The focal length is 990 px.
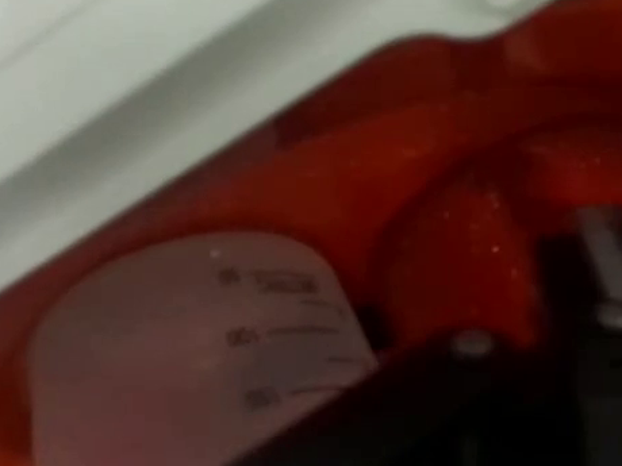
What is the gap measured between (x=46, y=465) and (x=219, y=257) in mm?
51

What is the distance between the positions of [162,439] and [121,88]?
8.4 cm

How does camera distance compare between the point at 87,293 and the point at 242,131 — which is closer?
the point at 242,131

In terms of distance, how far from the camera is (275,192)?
210mm

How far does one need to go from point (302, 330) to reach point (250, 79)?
9.2cm

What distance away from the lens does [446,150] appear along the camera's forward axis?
0.21 metres

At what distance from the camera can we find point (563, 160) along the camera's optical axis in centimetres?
20.6

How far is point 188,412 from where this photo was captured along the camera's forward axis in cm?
18.7

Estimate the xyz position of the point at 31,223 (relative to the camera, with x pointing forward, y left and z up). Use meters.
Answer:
(0.133, 0.035, 0.001)

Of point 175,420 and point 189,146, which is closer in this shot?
point 189,146

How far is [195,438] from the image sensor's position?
7.22 inches

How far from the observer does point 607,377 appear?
0.11 meters

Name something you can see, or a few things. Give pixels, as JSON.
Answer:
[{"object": "clear measuring cup", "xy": [183, 396]}]

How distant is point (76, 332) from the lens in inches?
8.21

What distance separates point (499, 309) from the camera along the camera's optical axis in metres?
0.20

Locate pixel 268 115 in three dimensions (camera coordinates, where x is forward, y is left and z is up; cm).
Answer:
(12.5, 0.5, 1.5)

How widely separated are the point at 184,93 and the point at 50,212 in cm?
2.5

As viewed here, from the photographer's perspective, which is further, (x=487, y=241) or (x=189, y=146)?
(x=487, y=241)
